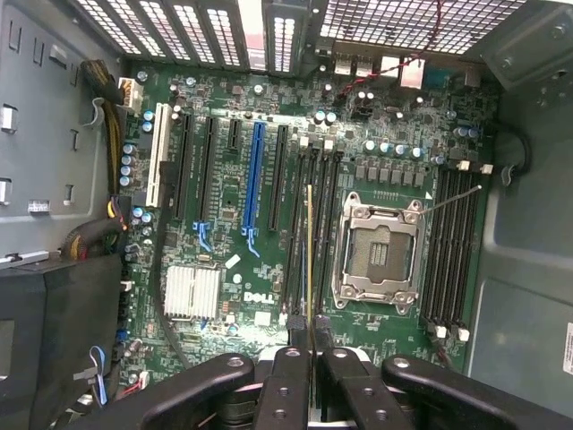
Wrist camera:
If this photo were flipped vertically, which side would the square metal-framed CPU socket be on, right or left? Right
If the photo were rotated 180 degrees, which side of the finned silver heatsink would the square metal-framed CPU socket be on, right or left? Left
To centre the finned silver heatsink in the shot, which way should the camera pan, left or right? Left
